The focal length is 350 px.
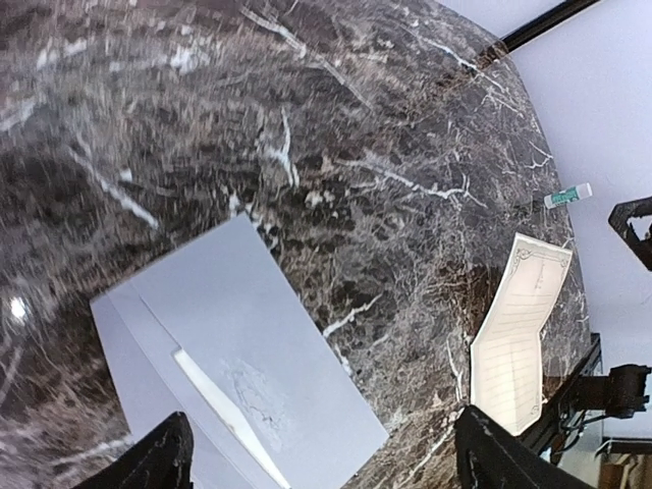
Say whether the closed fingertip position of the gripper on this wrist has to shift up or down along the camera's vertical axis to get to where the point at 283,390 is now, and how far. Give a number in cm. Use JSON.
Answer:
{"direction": "down", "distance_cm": 4.7}

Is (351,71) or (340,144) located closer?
(340,144)

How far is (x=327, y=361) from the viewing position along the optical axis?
0.25 m

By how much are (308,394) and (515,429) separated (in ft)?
1.00

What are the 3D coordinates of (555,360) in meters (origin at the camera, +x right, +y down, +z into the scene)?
(0.384, 0.184, 0.453)

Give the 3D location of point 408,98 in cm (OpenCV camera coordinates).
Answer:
(10.5, -17.2, 37.3)

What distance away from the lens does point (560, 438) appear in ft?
1.42

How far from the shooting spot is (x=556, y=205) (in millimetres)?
510

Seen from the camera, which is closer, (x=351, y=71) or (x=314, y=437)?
(x=314, y=437)

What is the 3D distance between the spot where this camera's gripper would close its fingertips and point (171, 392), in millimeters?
143

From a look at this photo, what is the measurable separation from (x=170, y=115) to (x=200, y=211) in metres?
0.08

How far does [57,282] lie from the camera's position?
0.17 metres

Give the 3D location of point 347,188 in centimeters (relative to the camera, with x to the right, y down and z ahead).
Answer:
(2.6, -4.9, 29.8)

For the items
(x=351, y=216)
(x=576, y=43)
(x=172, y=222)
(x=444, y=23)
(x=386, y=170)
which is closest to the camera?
(x=172, y=222)

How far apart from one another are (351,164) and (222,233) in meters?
0.14

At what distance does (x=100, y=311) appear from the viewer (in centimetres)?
18.3

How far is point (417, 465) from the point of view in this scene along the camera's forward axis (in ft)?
0.91

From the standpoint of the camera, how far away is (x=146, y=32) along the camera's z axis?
230 mm

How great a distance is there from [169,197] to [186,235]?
2.9 cm

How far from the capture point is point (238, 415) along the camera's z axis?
0.689ft

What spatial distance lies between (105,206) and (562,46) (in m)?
0.91

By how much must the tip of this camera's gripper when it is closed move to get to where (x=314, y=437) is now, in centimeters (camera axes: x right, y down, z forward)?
(-0.5, 8.7, 14.0)

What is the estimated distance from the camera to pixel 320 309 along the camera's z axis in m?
0.26

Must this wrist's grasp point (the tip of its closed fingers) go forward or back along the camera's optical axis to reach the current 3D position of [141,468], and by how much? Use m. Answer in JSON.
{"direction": "back", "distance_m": 0.031}

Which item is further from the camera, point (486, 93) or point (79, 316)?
point (486, 93)

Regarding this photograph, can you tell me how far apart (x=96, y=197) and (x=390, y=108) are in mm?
296

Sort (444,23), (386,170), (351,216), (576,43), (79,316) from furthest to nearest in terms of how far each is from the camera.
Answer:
(576,43), (444,23), (386,170), (351,216), (79,316)
